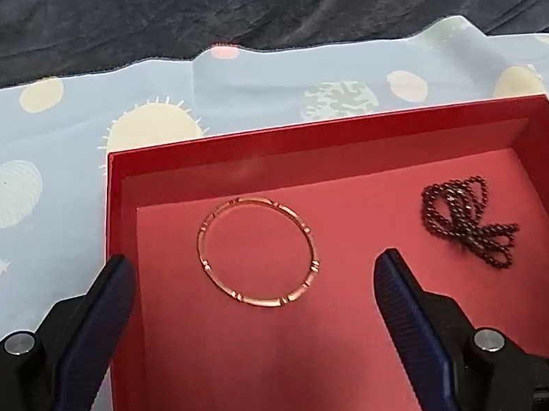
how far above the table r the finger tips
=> 7 cm.
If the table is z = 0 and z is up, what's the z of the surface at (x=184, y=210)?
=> 0 cm.
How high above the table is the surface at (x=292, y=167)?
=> 2 cm.
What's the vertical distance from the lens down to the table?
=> 20 cm.
